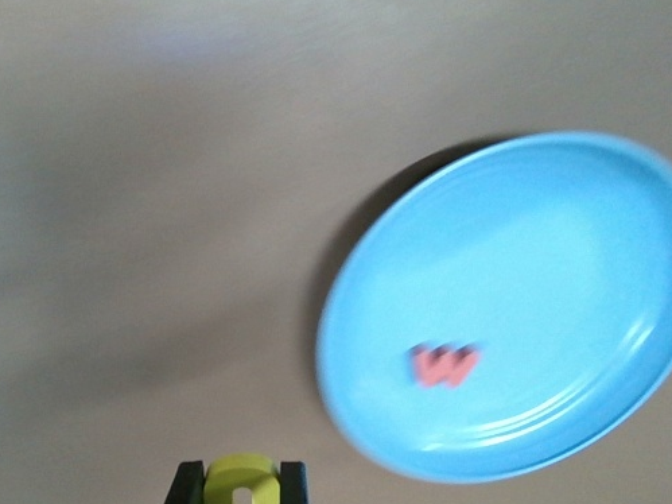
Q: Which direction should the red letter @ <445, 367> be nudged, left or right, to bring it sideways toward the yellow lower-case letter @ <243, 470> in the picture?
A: left
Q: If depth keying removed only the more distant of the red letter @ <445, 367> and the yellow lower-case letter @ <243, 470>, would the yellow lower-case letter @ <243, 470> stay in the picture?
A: yes
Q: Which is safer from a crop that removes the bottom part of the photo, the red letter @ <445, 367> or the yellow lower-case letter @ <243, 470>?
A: the red letter
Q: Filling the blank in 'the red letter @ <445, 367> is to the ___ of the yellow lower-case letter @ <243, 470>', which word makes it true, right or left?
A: right
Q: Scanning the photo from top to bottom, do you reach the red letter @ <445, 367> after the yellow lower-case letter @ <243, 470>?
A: no
